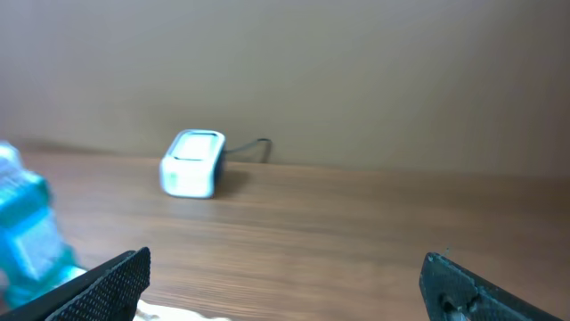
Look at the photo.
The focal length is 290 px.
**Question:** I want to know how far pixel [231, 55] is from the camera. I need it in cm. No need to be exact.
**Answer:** Pixel [231, 55] sits about 58 cm away.

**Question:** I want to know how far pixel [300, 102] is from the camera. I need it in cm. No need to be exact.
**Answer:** Pixel [300, 102] sits about 60 cm away.

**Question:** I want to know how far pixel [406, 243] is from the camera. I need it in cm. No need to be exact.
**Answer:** Pixel [406, 243] sits about 40 cm away.

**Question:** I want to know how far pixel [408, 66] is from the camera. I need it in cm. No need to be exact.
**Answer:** Pixel [408, 66] sits about 54 cm away.

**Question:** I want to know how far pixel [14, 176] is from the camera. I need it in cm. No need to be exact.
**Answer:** Pixel [14, 176] sits about 28 cm away.

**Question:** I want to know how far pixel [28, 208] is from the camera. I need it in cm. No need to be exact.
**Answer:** Pixel [28, 208] sits about 28 cm away.

